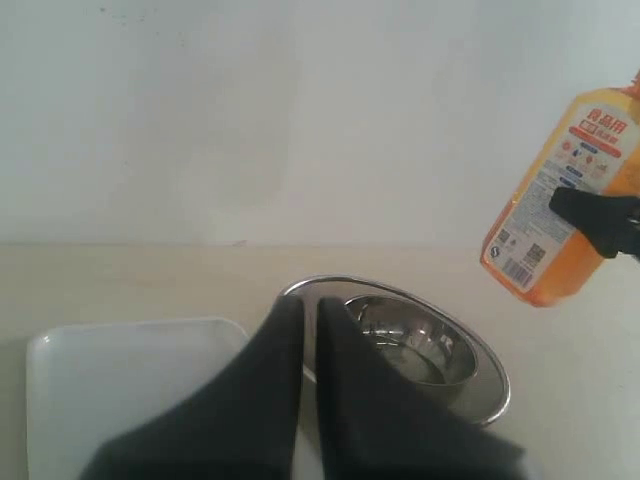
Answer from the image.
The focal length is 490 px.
Point column 95, row 236 has a depth from the camera of 63 centimeters.
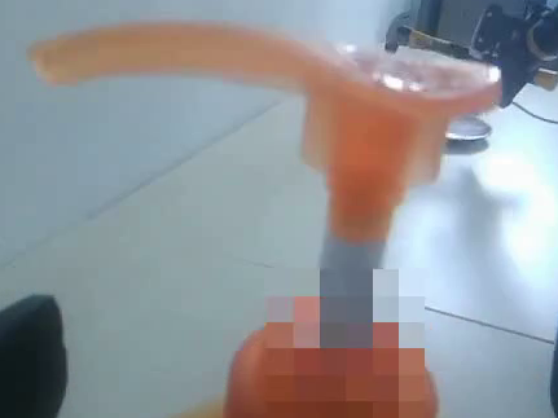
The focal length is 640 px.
Point column 198, row 13 has a depth from the camera of 68 centimeters.
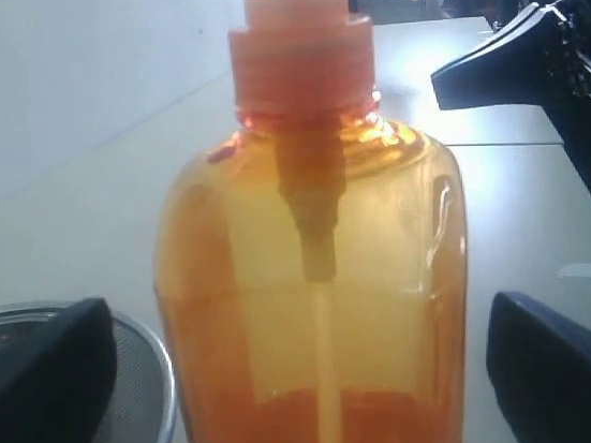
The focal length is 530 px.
Point column 85, row 432 has a depth from the camera of 10 centimeters.
